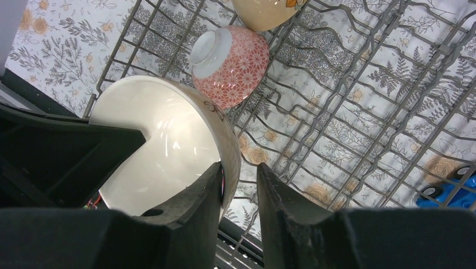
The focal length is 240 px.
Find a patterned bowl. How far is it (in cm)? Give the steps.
Location: (230, 50)
Endpoints: (199, 37), (257, 85)
Apparent span = sqrt((257 - 199)**2 + (85 - 37)**2) = 75 px
Physical span ~ 9.5 cm
Distance from the camera = focal length * physical span / apparent span = 240 * 9.5 / 75 = 30.4 cm
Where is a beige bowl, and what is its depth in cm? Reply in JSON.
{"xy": [263, 14], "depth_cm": 28.5}
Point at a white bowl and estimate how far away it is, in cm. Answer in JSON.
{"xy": [147, 103], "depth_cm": 17.8}
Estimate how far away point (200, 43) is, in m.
0.299
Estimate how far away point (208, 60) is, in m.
0.284
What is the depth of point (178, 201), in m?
0.085
